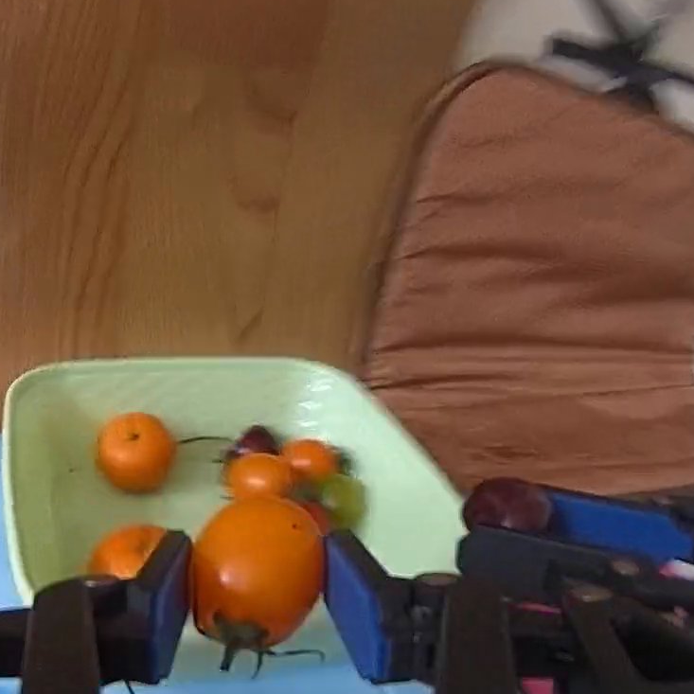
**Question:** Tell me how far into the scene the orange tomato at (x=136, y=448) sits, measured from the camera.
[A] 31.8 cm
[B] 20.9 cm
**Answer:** A

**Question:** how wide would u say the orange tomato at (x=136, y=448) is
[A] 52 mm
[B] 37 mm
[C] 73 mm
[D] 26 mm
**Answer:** B

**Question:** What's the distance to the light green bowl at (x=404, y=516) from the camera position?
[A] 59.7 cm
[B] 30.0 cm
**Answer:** B

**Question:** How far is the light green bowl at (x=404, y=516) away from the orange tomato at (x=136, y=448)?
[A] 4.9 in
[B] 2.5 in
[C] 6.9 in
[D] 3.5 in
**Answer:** A

